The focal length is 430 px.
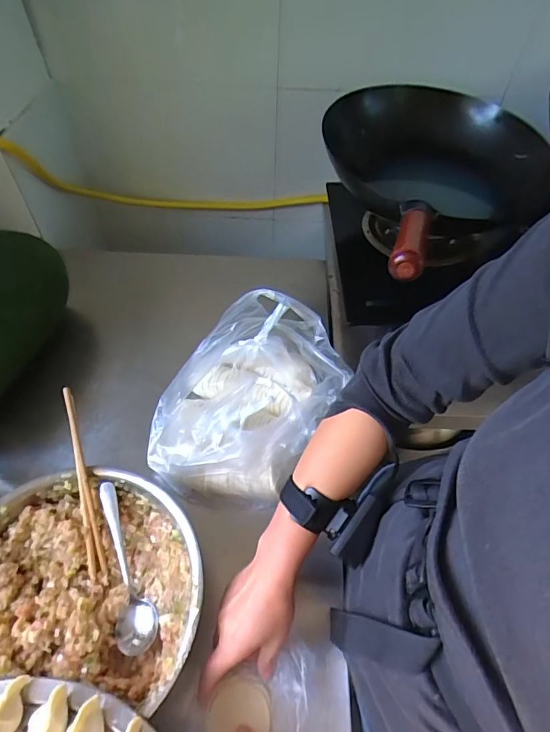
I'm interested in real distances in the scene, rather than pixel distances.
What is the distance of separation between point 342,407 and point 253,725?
32.9 centimetres

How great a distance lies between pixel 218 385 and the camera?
0.628 meters

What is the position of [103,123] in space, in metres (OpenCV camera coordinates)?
(-0.464, -0.659, 1.170)

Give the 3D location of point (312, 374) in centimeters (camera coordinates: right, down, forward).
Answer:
(5.3, 1.2, 60.8)

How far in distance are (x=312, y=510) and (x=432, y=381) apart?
15.7 centimetres

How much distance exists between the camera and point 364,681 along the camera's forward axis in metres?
0.379

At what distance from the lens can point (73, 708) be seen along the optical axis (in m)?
0.361

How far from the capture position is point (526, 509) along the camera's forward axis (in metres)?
0.235

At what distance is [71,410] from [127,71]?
75.6 cm

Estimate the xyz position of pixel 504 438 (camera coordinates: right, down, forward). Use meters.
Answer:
(0.136, 0.043, 0.256)

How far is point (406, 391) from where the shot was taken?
0.376m

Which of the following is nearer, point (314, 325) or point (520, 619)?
point (520, 619)

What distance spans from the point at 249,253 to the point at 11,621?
1.025 m

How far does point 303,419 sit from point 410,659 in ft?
0.852

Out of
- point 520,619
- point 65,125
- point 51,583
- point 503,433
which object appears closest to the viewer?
point 520,619

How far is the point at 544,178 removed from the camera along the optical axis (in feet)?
2.675

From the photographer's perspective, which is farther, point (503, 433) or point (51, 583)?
point (51, 583)

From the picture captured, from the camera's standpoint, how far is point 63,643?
1.395 ft

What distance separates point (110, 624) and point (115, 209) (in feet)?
3.115

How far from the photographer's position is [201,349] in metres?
0.567

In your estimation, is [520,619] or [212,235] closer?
[520,619]

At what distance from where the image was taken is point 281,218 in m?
1.134

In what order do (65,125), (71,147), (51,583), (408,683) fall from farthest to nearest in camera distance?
(71,147), (65,125), (51,583), (408,683)
